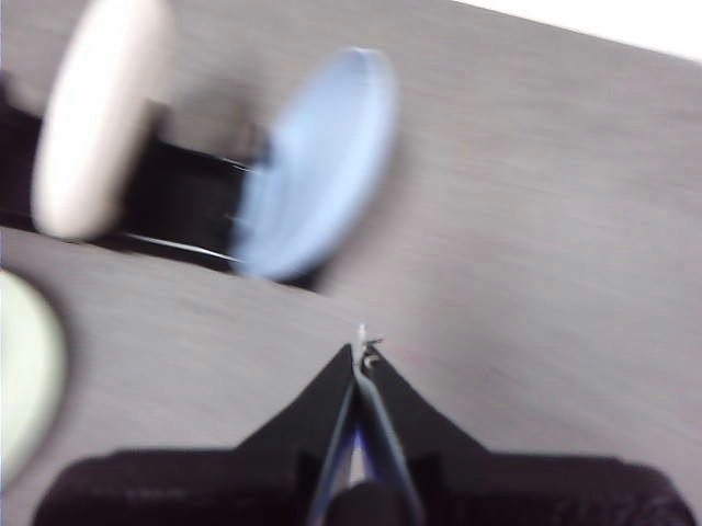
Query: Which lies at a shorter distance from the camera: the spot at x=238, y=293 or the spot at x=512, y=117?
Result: the spot at x=238, y=293
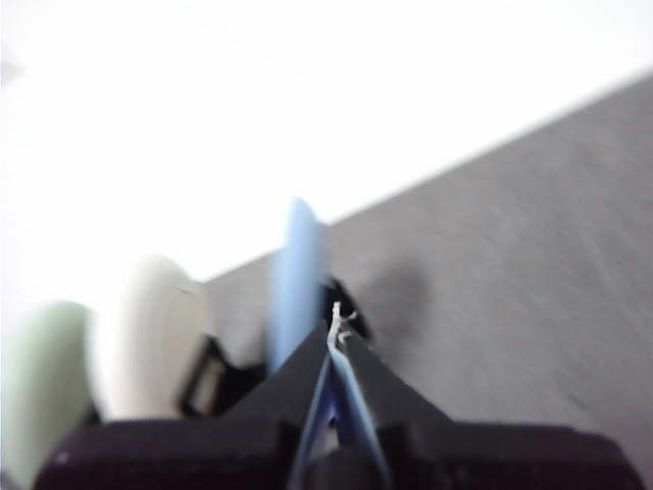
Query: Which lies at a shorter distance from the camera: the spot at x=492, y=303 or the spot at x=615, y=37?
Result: the spot at x=492, y=303
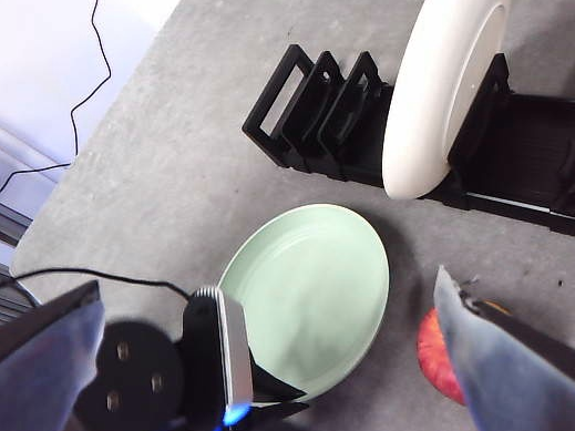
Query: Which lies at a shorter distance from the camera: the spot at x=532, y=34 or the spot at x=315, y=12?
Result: the spot at x=532, y=34
